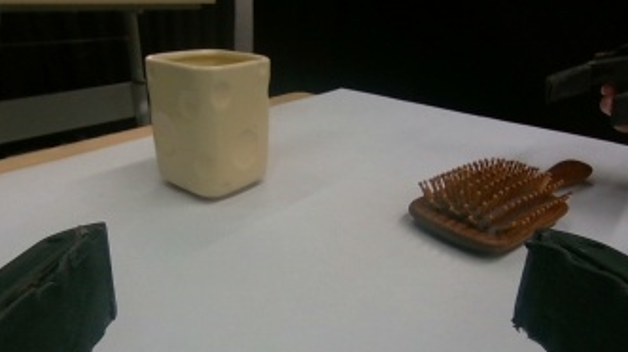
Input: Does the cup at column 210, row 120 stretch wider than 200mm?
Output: No.
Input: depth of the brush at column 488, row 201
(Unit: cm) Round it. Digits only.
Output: 30
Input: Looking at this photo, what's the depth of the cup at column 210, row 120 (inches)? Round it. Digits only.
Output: 12
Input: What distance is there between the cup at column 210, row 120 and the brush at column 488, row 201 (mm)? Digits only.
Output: 218
